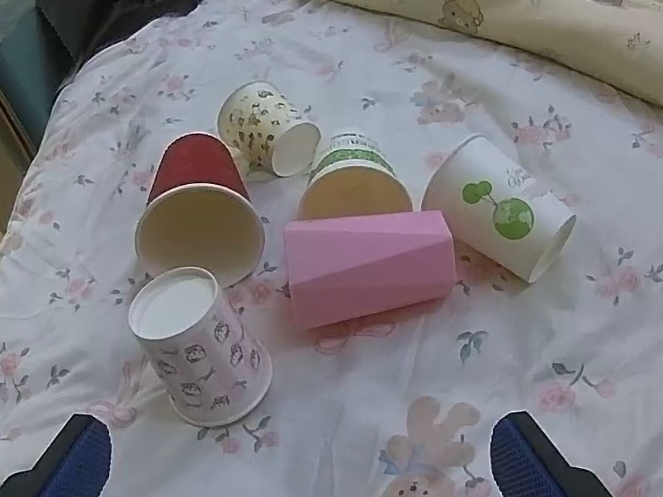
Hooking the small patterned cup at (212, 369) and towing it rightward across the picture would take it which way, toward the centre or away from the centre?
A) toward the centre B) away from the centre
A
Is less or more of the red cup at (198, 220) found on the photo's left half than on its right half?
A) less B) more
B
